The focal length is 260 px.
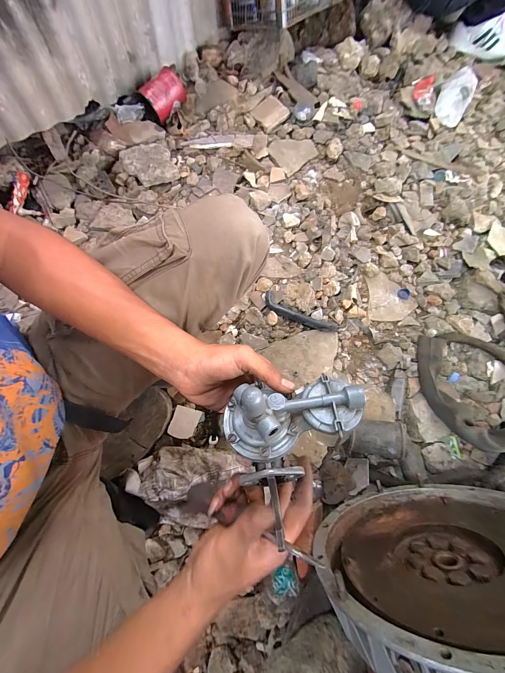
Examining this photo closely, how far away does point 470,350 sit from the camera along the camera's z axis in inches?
26.18

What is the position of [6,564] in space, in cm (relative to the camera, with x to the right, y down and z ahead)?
(-28.0, 26.0, 30.3)

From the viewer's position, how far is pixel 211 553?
223 mm

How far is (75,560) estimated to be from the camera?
30.7 centimetres

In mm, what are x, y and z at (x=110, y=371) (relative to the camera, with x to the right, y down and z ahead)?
(-186, 46, 349)

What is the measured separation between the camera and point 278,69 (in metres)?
0.811

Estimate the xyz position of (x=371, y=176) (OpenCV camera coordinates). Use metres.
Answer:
(0.356, -0.480, 0.791)

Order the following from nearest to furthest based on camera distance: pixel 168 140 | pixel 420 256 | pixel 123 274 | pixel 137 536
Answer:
1. pixel 123 274
2. pixel 137 536
3. pixel 420 256
4. pixel 168 140

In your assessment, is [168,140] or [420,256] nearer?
[420,256]

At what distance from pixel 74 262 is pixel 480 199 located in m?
1.019

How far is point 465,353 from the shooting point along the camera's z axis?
669mm

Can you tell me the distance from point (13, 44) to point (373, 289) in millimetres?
996

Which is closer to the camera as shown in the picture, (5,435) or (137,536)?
(5,435)

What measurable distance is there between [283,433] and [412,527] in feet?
1.209

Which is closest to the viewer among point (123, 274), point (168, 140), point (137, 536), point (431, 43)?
point (123, 274)

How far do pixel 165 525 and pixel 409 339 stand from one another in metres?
0.729

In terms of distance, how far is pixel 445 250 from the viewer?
0.728 metres

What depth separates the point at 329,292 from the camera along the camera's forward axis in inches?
28.36

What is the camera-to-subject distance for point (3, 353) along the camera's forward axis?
23.7cm

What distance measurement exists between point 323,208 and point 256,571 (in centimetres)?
81.9

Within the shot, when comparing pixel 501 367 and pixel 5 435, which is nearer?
pixel 5 435

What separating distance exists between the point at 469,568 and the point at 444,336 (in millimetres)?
487

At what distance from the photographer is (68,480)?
1.181ft
